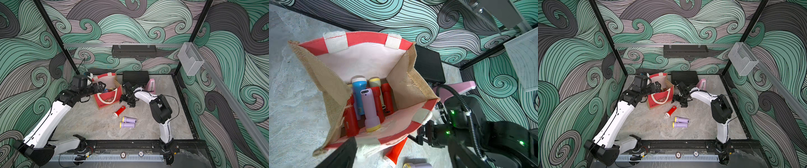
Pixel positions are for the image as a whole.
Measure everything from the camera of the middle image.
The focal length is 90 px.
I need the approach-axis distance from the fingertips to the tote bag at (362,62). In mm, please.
222 mm
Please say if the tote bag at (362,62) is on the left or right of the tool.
left
